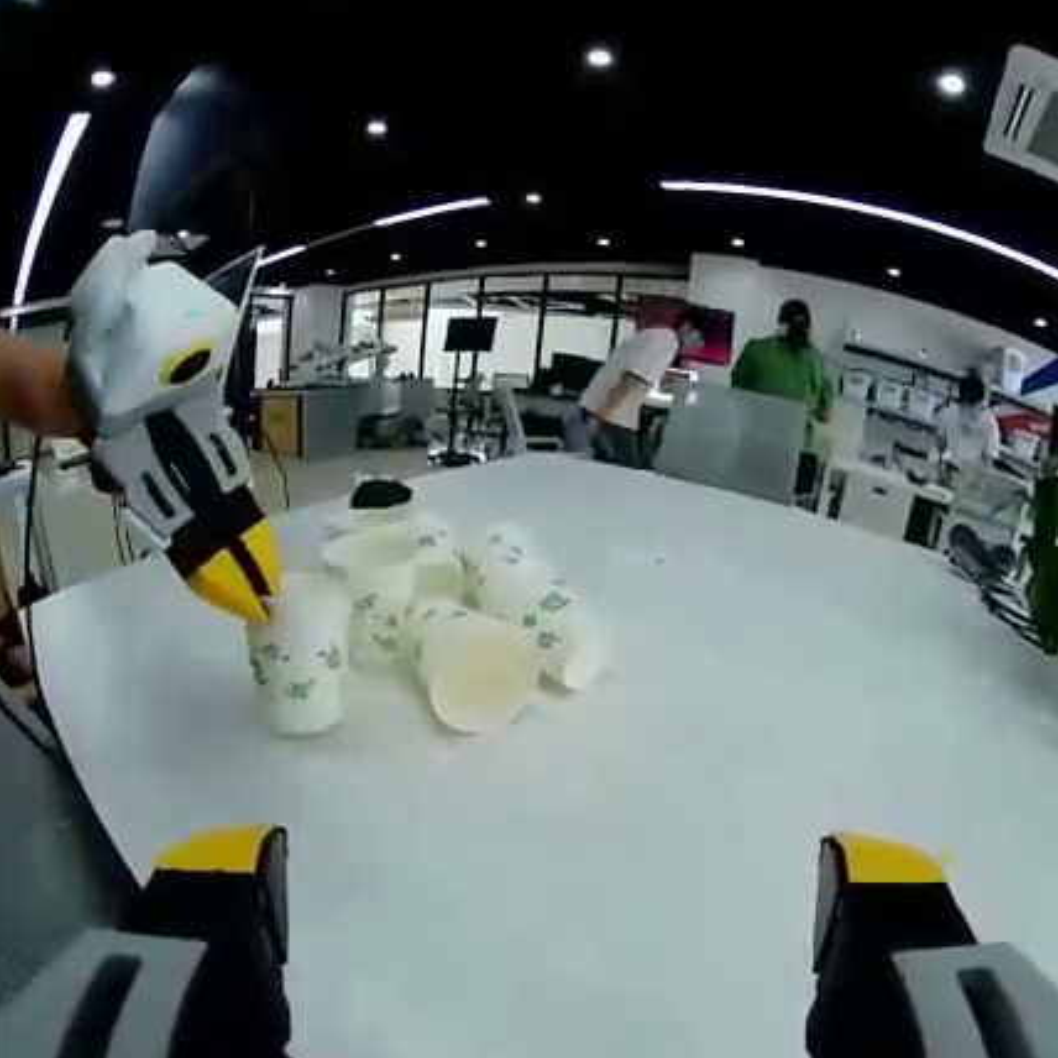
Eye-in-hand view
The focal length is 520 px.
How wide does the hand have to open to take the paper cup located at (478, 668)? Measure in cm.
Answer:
Best guess: 7.2 cm.
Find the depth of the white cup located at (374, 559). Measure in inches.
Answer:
13.9 in.
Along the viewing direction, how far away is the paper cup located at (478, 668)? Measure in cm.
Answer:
I'd say 30.5 cm.
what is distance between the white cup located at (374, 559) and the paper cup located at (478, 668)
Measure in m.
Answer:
About 0.116 m.
